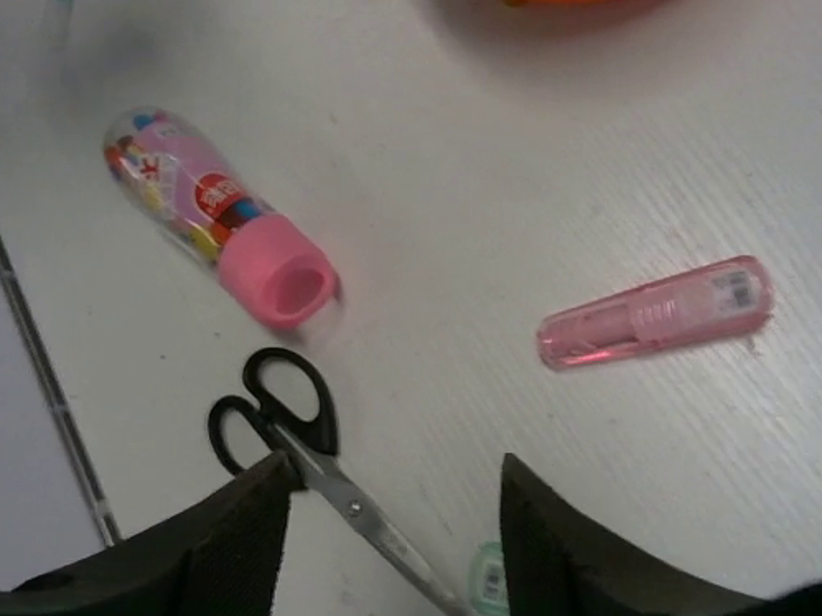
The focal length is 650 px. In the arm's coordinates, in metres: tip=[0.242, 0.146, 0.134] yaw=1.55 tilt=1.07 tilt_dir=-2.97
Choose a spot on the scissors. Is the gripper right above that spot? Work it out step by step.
Scissors: pixel (308, 440)
Where the gripper would land: (504, 479)
Offset right in the picture ≈ -0.089 m
Offset up in the picture ≈ 0.017 m
Picture right, in the arm's axes = (cos(yaw), sin(yaw)) = (cos(1.55), sin(1.55)) = (0.021, 1.000)
Picture up, in the arm's axes = (-sin(yaw), cos(yaw)) = (-1.000, 0.021)
Move = offset right × picture right + offset up × picture up = -0.089 × (0.021, 1.000) + 0.017 × (-1.000, 0.021) = (-0.019, -0.089) m
New position = tip + move = (0.242, 0.146) + (-0.019, -0.089) = (0.223, 0.057) m
Distance to move = √((-0.019)² + (-0.089)²) = 0.091 m
Lined up (within 0.02 m)? 0.091 ≥ 0.02, so no
